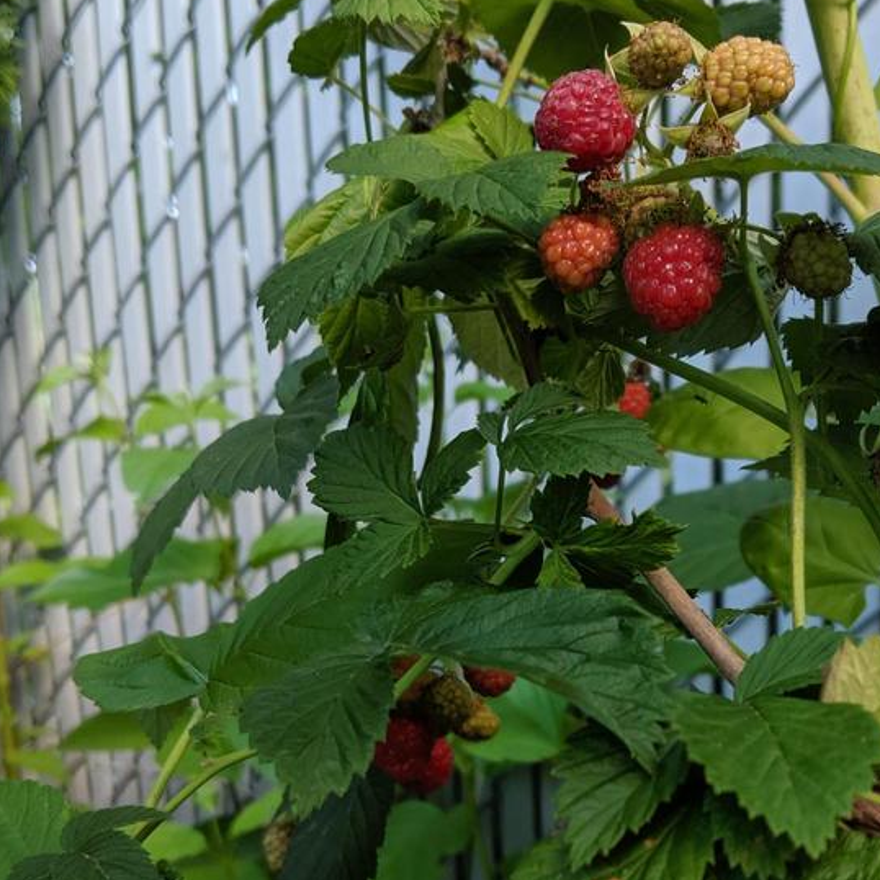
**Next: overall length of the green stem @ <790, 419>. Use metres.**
0.087 metres, roughly.

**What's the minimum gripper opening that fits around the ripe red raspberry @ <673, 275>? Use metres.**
Looks like 0.019 metres.

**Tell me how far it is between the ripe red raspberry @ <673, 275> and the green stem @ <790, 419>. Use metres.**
It comes to 0.038 metres.

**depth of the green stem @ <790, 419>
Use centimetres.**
Maybe 36.9 centimetres.

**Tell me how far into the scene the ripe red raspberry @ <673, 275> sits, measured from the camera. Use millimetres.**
That's 358 millimetres.

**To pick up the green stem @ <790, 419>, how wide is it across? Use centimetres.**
Approximately 0.3 centimetres.

